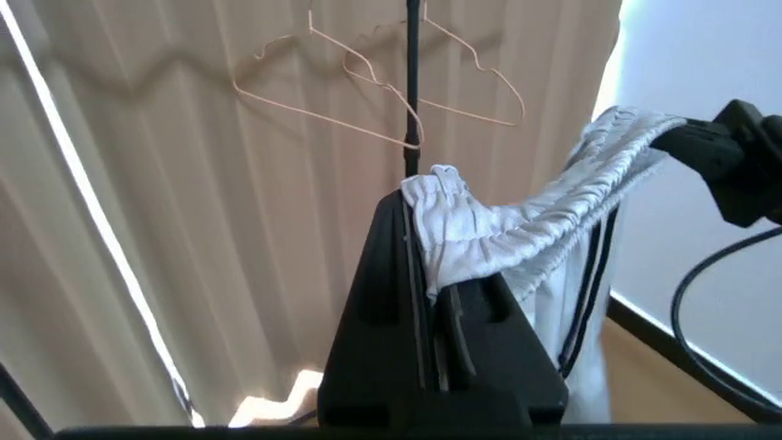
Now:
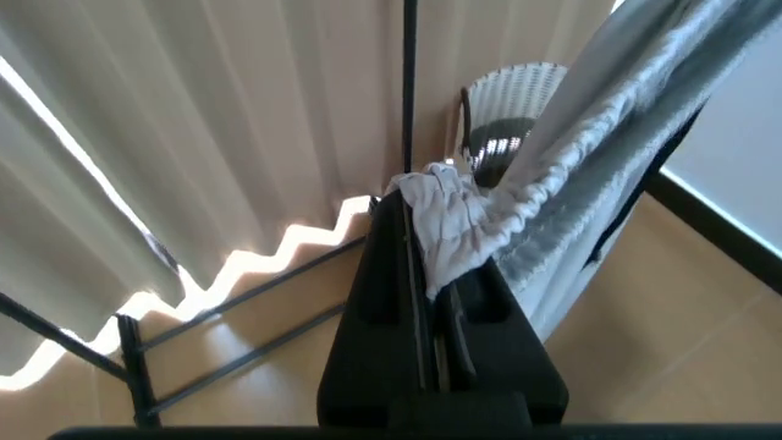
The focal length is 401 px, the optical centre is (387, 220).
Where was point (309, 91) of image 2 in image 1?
[329, 251]
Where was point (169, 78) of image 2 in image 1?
[221, 244]
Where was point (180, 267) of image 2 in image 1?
[193, 411]
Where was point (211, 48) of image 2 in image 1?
[257, 221]
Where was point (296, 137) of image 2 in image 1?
[315, 289]
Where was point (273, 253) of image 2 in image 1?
[284, 399]
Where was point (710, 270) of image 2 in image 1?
[710, 414]
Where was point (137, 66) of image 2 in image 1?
[200, 235]
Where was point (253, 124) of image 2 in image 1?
[281, 278]
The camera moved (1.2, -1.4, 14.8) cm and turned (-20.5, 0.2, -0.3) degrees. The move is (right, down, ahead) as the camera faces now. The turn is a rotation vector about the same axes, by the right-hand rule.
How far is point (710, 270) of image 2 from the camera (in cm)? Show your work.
Same point in image 1: (710, 414)
Lens distortion: small
Corrected for the turn = (710, 414) rotated by (20.5, -0.2, 0.3) degrees = (676, 259)
Parallax in x = 676 - 710 = -34 px
Pixels from centre = 676 - 387 = 289 px
Depth = (focal length · move right - pixels from centre · move ahead) / parallax = (401 · 1.2 - 289 · 14.8) / (-34) = (481.2 - 4277.2) / (-34) = -3796 / (-34) = 111.6 cm
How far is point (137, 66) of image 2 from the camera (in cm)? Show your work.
Same point in image 1: (200, 235)
Lens distortion: small
Corrected for the turn = (200, 235) rotated by (20.5, -0.2, 0.3) degrees = (189, 86)
Parallax in x = 189 - 137 = 52 px
Pixels from centre = 189 - 387 = -198 px
Depth = (focal length · move right - pixels from centre · move ahead) / parallax = (401 · 1.2 - (-198) · 14.8) / 52 = (481.2 - (-2930.4)) / 52 = 3411.6 / 52 = 65.6 cm
